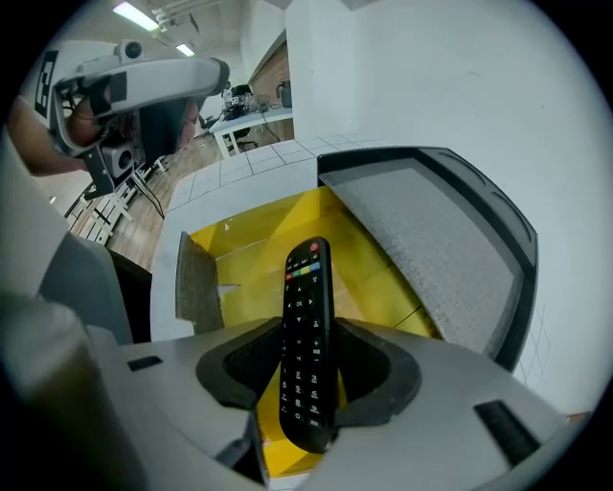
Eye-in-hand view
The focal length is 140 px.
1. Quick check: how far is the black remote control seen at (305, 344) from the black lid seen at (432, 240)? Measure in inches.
4.9
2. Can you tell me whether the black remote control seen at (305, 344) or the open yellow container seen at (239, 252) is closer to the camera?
black remote control
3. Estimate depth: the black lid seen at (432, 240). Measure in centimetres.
9.2
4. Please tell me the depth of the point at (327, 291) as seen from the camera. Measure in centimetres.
10.2
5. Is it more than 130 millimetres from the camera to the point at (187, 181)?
yes
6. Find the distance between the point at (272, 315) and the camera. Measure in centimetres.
12.4
